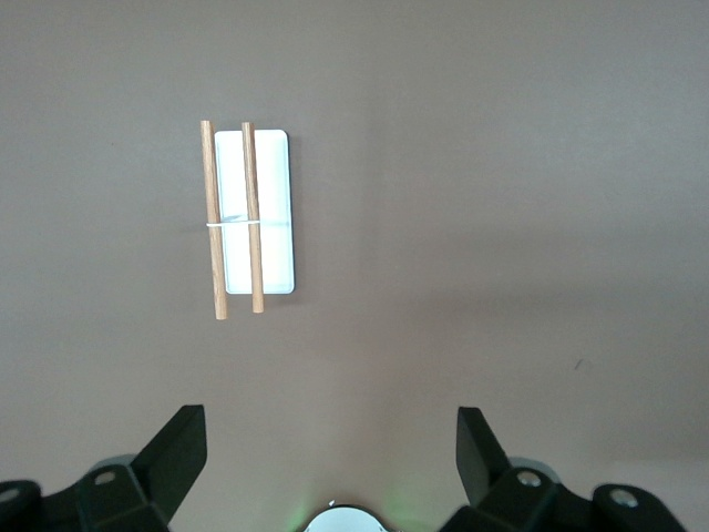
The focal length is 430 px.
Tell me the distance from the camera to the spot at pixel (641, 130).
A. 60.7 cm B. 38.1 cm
A.
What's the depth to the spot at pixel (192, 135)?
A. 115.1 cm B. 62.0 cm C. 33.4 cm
B.
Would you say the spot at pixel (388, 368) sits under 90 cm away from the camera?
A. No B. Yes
B.
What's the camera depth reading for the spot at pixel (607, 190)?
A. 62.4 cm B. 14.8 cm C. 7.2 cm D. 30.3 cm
A.
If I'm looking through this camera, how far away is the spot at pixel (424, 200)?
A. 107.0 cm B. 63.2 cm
B.
